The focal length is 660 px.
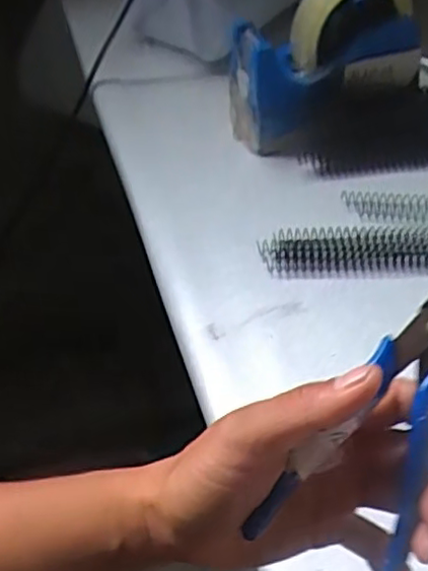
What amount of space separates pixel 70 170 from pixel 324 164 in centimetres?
50.1

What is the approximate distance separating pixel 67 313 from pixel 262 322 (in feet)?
2.453

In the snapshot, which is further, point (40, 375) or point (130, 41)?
point (40, 375)

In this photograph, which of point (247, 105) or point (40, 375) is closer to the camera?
point (247, 105)

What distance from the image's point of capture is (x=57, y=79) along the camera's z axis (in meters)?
0.859

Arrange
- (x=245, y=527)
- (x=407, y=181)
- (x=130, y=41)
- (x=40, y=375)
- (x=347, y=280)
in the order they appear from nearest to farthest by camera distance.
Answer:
1. (x=245, y=527)
2. (x=347, y=280)
3. (x=407, y=181)
4. (x=130, y=41)
5. (x=40, y=375)

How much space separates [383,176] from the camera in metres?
0.581

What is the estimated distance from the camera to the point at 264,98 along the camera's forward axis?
1.952ft

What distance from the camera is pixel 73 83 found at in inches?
33.65

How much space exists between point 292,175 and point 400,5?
0.152 m

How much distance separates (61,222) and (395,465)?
2.863 ft

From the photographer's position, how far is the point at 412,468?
25.9 cm

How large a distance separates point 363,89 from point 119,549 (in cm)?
45.3

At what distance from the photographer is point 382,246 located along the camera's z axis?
522 millimetres

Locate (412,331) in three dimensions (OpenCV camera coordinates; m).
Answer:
(0.076, 0.017, 0.248)

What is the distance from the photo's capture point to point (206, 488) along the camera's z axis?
9.33 inches

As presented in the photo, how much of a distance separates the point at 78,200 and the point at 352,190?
562 mm

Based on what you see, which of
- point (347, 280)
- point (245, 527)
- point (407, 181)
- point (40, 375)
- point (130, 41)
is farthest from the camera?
point (40, 375)

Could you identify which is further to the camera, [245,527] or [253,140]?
[253,140]

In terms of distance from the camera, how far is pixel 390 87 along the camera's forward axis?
1.995 feet

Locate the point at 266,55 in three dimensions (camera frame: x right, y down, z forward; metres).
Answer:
(0.046, -0.175, 0.575)

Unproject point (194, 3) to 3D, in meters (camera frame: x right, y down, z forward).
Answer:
(-0.011, -0.248, 0.689)

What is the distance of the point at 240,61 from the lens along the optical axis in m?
0.587
